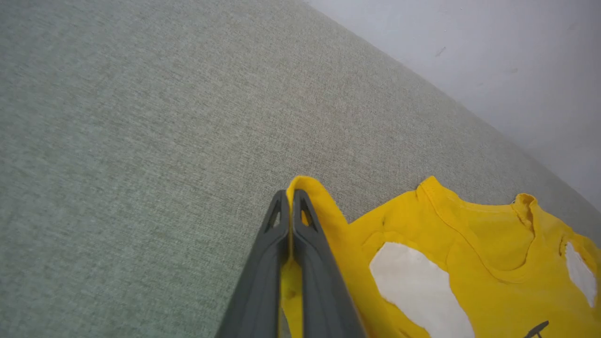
the pale wall near (493, 57) range from camera	39 cm
the spot at pixel (410, 28) range from camera	39 cm
the spot at pixel (515, 66) range from camera	39 cm
the spot at pixel (48, 301) range from camera	9 cm
